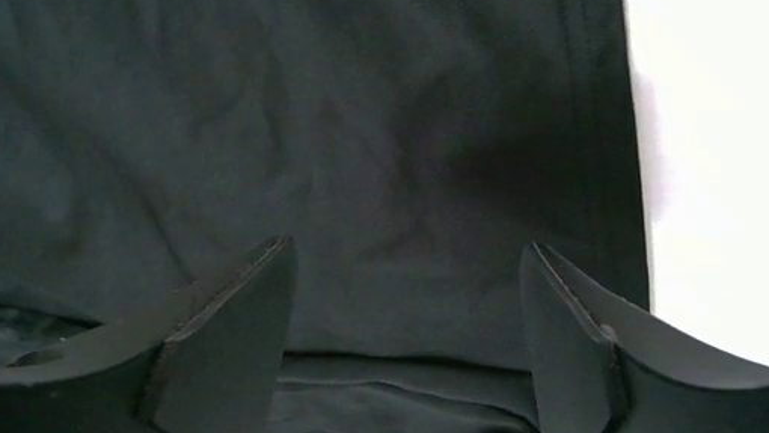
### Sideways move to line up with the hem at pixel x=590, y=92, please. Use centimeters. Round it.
Right 5 centimeters

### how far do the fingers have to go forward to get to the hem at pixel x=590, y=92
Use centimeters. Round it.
~6 centimeters

